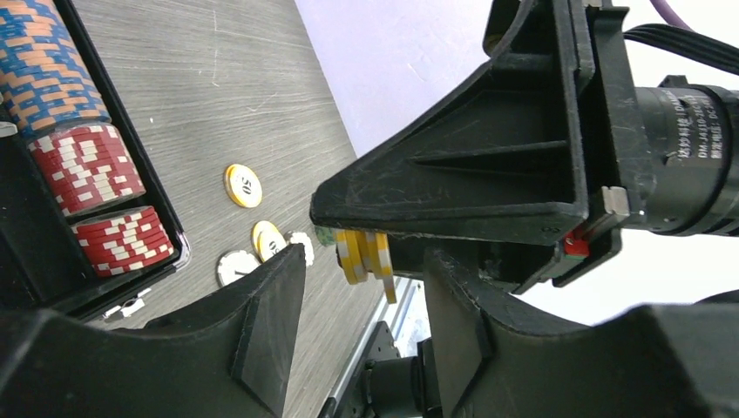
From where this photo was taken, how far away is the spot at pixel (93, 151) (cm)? 18.3 cm.
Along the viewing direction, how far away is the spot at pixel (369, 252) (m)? 0.128 m.
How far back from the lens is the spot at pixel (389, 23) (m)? 0.579 m.
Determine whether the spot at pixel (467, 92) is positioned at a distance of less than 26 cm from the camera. Yes.
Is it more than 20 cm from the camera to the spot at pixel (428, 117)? No.
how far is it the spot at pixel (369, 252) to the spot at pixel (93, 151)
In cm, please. 15.3 cm.
